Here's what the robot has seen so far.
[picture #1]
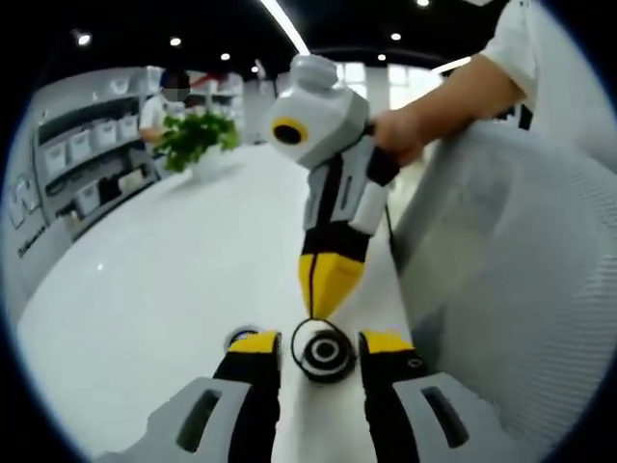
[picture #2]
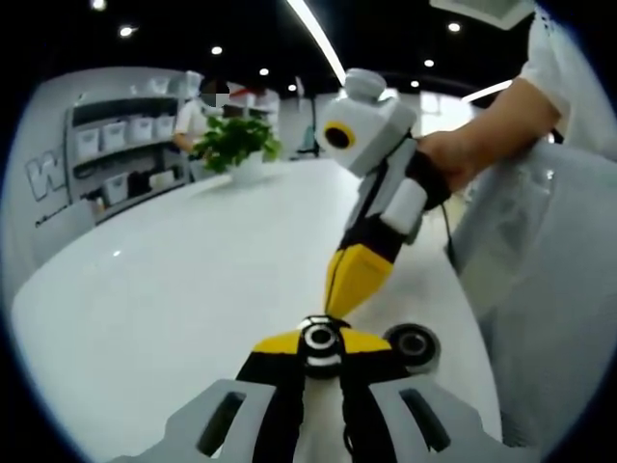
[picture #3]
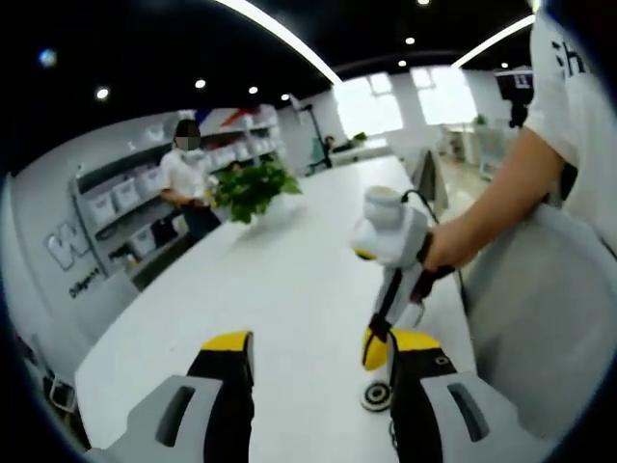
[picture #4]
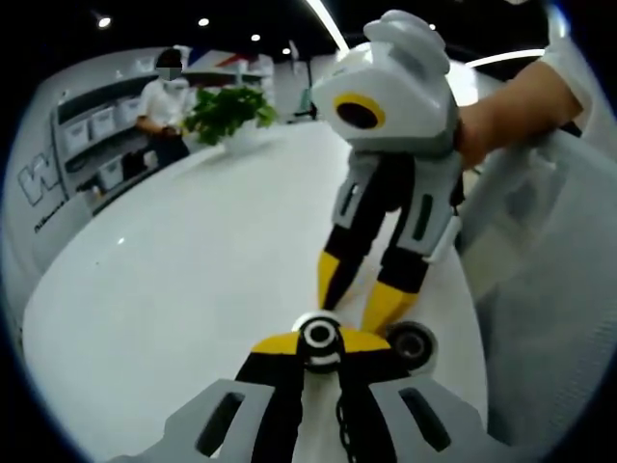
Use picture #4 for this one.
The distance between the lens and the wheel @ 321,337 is 124 millimetres.
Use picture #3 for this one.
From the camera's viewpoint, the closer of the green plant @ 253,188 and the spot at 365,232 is the spot at 365,232.
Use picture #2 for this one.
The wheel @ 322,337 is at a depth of 122 millimetres.
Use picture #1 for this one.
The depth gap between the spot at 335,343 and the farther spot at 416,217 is 104 millimetres.
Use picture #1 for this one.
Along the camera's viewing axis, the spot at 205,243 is 305 millimetres out.
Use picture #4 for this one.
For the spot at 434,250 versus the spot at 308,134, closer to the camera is the spot at 434,250.
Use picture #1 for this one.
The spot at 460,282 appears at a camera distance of 152 millimetres.
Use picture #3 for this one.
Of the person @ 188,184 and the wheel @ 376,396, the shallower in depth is the wheel.
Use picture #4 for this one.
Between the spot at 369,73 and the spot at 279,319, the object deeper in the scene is the spot at 279,319.
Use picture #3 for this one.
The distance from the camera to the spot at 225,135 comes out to 2689 millimetres.
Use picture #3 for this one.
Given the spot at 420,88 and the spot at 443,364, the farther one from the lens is the spot at 420,88.
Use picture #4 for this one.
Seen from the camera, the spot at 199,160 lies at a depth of 829 millimetres.
